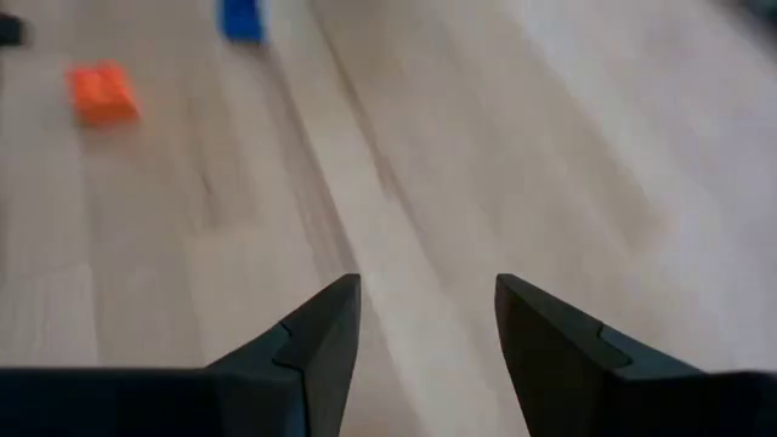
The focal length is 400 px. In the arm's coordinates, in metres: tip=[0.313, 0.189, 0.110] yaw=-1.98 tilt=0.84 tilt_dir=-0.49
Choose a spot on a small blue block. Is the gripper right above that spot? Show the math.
Small blue block: pixel (240, 26)
Spot straight below the gripper: (390, 355)
Offset right in the image ≈ -0.117 m
Offset up in the image ≈ 0.235 m
Image right, in the arm's axes = (cos(yaw), sin(yaw)) = (cos(-1.98), sin(-1.98)) = (-0.398, -0.917)
Image up, in the arm's axes = (-sin(yaw), cos(yaw)) = (0.917, -0.398)
Move = offset right · image right + offset up · image up = -0.117 · (-0.398, -0.917) + 0.235 · (0.917, -0.398) = (0.262, 0.014) m
Target = tip + move = (0.313, 0.189) + (0.262, 0.014) = (0.575, 0.203) m
Length of the move = √(0.262² + 0.014²) = 0.262 m
Lined up (within 0.02 m)? 0.262 ≥ 0.02, so no
